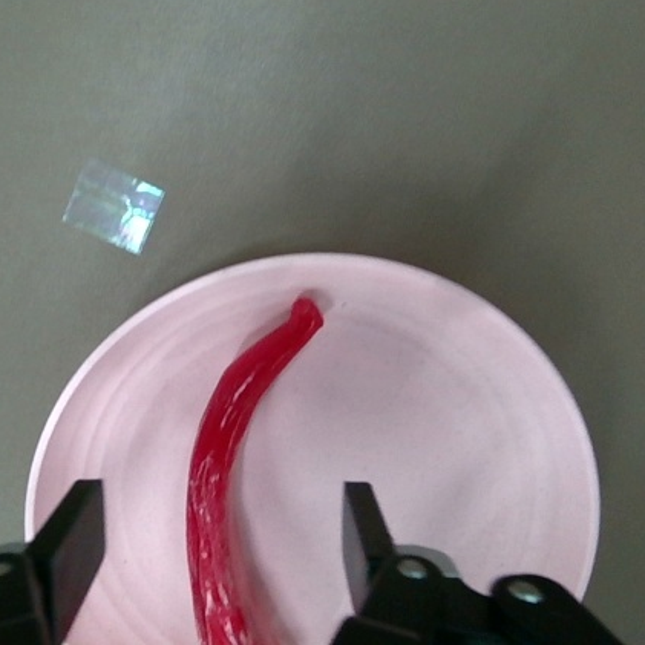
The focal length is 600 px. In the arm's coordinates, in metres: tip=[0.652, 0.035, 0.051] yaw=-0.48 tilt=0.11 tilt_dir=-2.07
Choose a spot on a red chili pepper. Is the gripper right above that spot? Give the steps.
Red chili pepper: pixel (209, 484)
Going straight down, the gripper lands at: (230, 442)
Offset right in the image ≈ -0.007 m
Offset up in the image ≈ -0.014 m
Image right, in the arm's axes = (cos(yaw), sin(yaw)) = (cos(-0.48), sin(-0.48)) = (0.887, -0.462)
Image up, in the arm's axes = (-sin(yaw), cos(yaw)) = (0.462, 0.887)
Move = offset right · image right + offset up · image up = -0.007 · (0.887, -0.462) + (-0.014) · (0.462, 0.887) = (-0.013, -0.009) m
Target = tip + move = (0.652, 0.035) + (-0.013, -0.009) = (0.639, 0.026) m
Length of the move = √((-0.013)² + (-0.009)²) = 0.016 m
Lined up (within 0.02 m)? 0.016 < 0.02, so yes
